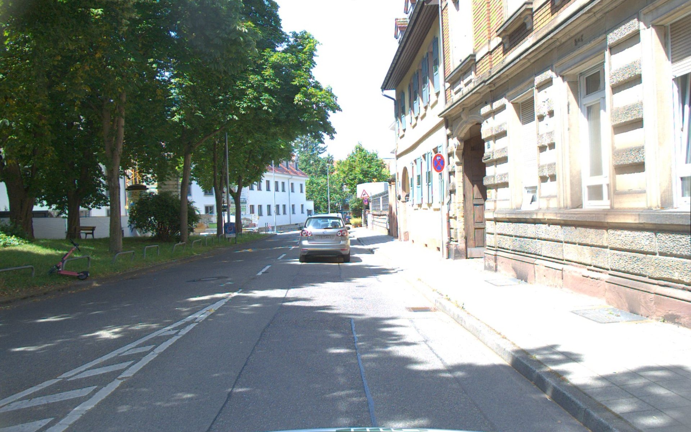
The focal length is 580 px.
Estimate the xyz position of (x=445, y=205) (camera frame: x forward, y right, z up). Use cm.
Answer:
(1914, 312, 21)

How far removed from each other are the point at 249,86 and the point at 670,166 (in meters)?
24.1

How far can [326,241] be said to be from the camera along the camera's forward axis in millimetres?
18724

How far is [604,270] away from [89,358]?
23.4 ft

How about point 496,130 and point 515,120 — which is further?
point 496,130

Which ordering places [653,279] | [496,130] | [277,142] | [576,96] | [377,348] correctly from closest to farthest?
[377,348], [653,279], [576,96], [496,130], [277,142]

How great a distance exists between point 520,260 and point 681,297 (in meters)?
5.20

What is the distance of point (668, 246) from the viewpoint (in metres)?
7.03

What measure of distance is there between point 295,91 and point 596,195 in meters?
22.3

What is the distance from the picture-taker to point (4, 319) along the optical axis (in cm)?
1037

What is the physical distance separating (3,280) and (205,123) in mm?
19582

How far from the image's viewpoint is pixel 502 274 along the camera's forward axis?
1316cm

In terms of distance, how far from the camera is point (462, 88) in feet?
52.3

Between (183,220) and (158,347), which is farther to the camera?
(183,220)

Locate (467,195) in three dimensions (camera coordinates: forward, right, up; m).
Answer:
(17.51, 3.50, 0.50)

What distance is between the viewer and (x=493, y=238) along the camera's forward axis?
13609 mm

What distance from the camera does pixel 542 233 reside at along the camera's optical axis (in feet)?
35.7

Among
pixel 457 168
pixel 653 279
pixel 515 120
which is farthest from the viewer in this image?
pixel 457 168

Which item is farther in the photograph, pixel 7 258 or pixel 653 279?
pixel 7 258

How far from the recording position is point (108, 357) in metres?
6.57

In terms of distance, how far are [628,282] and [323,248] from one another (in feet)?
38.6

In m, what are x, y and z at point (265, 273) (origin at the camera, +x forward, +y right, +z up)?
(16.42, -2.42, -1.63)

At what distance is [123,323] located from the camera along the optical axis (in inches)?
358
